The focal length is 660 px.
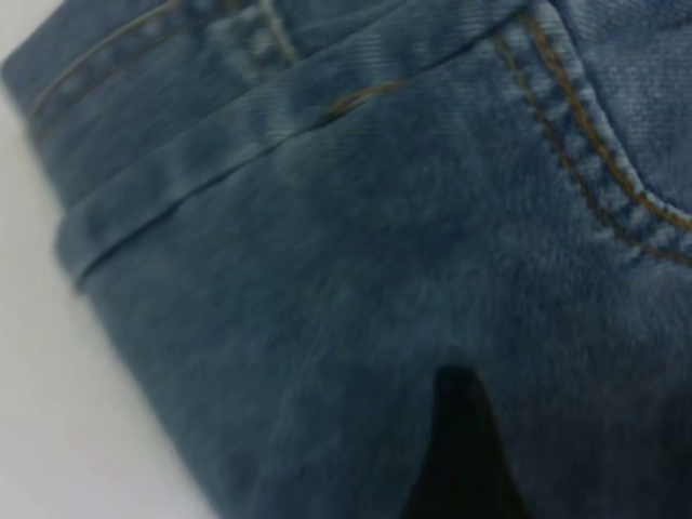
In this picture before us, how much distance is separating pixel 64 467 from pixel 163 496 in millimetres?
28

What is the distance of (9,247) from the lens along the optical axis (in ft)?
0.595

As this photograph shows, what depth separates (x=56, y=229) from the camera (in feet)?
0.583

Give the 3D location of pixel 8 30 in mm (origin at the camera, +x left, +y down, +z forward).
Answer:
(95, -65, 184)

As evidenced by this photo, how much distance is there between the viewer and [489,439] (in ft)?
0.324

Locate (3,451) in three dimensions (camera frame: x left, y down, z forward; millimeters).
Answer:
(94, 50, 180)

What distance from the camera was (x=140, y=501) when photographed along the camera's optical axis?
175mm

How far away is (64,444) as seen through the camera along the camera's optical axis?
17.7cm

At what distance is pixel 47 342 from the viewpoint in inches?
7.07

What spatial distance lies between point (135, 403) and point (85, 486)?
2.5 centimetres

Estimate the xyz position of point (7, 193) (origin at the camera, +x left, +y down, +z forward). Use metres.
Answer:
(0.094, -0.020, 0.181)

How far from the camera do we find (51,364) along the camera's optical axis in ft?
0.588

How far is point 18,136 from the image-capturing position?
0.588 feet

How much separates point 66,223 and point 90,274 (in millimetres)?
16

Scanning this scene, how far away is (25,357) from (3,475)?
1.27 inches

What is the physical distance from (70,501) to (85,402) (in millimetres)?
26

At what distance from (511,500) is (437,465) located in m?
0.012

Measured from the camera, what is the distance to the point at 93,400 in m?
0.177
